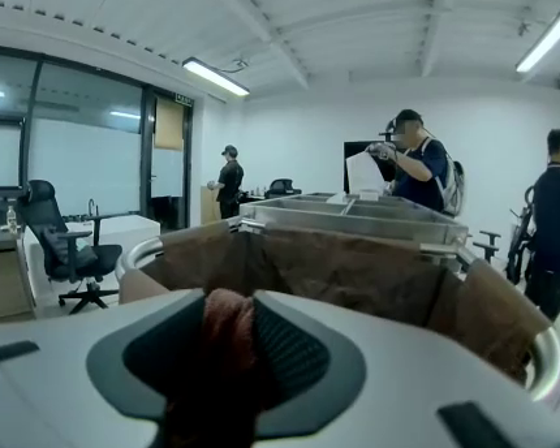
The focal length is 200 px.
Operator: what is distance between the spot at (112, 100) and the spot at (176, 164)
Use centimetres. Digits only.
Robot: 147.8
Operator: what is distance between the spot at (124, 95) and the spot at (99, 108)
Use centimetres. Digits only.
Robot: 44.7
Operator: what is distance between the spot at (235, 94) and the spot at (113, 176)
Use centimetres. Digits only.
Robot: 264.6
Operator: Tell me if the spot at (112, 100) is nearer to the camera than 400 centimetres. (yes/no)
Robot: yes
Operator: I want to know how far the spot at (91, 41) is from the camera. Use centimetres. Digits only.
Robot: 93.9
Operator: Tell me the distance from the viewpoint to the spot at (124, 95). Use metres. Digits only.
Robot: 1.848
